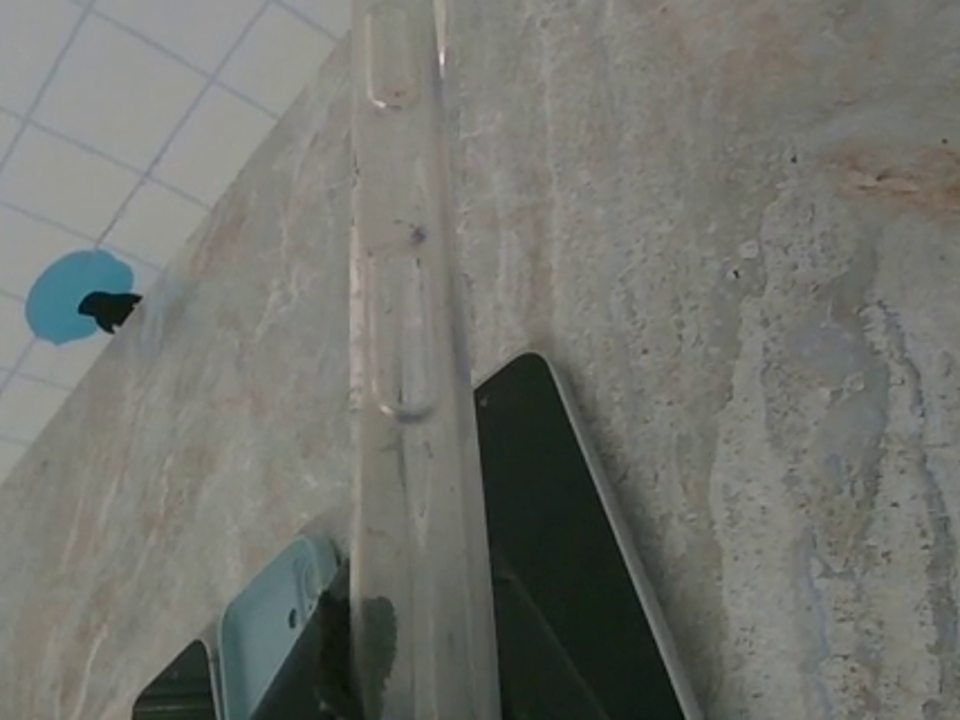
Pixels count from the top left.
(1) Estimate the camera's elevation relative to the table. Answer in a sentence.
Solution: It's 21.6 cm up.
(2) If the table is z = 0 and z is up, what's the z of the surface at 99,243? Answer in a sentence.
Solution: It's 3.7 cm up.
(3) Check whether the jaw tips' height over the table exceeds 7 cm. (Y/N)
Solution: Y
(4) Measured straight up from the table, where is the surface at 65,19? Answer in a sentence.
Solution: It's 12.1 cm up.
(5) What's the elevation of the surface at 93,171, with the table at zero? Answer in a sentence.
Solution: It's 6.5 cm up.
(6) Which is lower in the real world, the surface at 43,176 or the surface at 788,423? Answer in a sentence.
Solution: It's the surface at 788,423.
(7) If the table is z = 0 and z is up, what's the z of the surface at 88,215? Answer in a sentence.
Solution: It's 5.3 cm up.
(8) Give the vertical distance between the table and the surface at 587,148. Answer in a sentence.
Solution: It's 0.0 cm up.
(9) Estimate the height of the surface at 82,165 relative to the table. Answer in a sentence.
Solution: It's 7.2 cm up.
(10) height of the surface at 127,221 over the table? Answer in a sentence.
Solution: It's 3.0 cm up.
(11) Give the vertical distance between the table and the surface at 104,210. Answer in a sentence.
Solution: It's 4.6 cm up.
